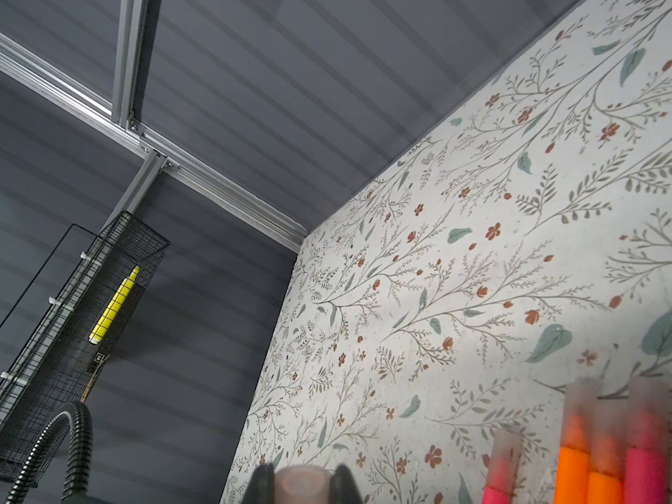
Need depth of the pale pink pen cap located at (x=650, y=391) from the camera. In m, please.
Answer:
Roughly 0.185 m.
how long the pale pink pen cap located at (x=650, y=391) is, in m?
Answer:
Roughly 0.035 m.
